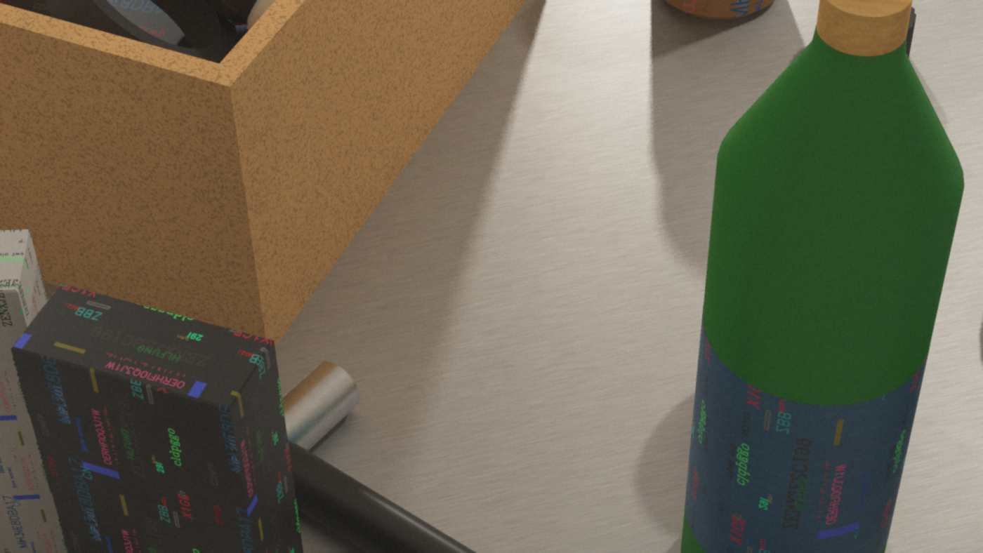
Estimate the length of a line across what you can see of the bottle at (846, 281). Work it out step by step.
Actual size ≈ 8.5 cm
Edge pixels: (707, 268), (942, 290)
Size in the image = √((942 − 707)² + (290 − 268)²) = 236 px
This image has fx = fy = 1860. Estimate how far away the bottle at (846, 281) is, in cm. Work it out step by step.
Depth = focal length × actual size / size in the image = 1860 × 8.5 / 236 = 67.0 cm
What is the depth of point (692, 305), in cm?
94.5
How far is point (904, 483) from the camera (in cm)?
86.0
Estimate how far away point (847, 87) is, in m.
0.619
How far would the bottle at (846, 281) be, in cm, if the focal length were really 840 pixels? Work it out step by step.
Depth = focal length × actual size / size in the image = 840 × 8.5 / 236 = 30.3 cm
